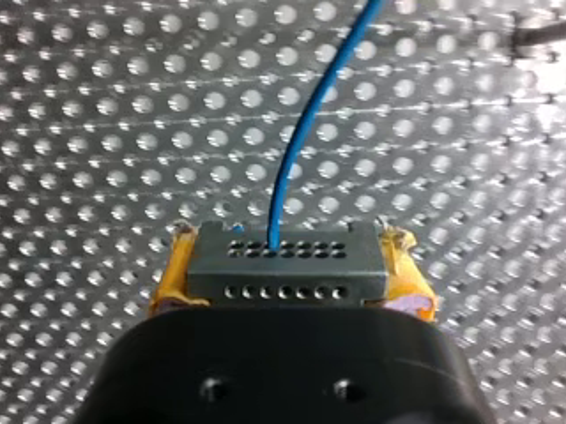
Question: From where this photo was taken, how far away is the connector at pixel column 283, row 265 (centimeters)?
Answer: 11.6 centimeters.

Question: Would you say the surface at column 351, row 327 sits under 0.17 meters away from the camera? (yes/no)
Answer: Yes.

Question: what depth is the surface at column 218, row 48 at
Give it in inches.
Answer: 11.1 inches.

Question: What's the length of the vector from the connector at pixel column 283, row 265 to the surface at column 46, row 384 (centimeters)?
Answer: 29.3 centimeters.

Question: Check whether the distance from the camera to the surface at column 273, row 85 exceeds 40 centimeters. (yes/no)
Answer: No.

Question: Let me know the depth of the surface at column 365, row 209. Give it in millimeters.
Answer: 297 millimeters.

